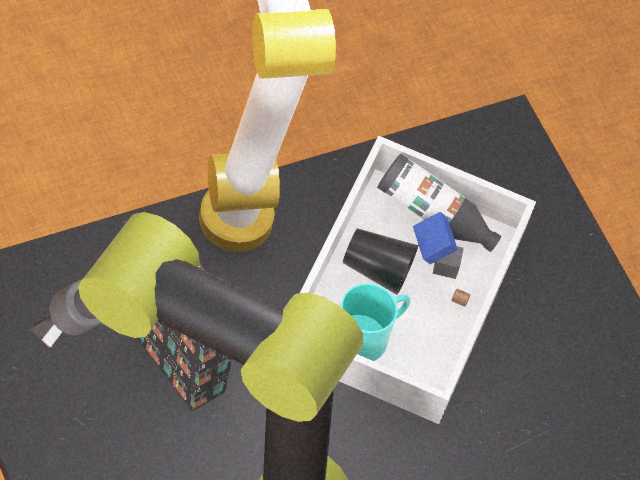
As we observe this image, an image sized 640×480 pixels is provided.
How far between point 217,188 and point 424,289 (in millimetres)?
362

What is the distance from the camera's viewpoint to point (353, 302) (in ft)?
11.618

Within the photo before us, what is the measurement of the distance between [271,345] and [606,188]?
1.847 metres

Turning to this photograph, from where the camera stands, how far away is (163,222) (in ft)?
9.854

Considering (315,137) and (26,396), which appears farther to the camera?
(315,137)

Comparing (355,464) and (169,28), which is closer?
(355,464)

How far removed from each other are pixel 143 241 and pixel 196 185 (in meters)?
1.519

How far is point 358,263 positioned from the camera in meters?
3.571

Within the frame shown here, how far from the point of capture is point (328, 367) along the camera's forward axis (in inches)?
114.06

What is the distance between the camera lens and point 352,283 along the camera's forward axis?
11.848ft

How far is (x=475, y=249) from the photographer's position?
3.673m

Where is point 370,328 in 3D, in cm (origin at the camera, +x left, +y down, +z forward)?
(-7.5, 13.1, 356.9)

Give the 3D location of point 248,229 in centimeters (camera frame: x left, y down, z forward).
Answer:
(10.7, -1.6, 359.9)

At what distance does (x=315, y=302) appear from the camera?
2925 millimetres

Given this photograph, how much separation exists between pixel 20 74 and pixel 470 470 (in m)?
1.505

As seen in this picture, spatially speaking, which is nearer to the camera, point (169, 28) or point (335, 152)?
point (335, 152)

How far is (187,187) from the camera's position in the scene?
4495 mm
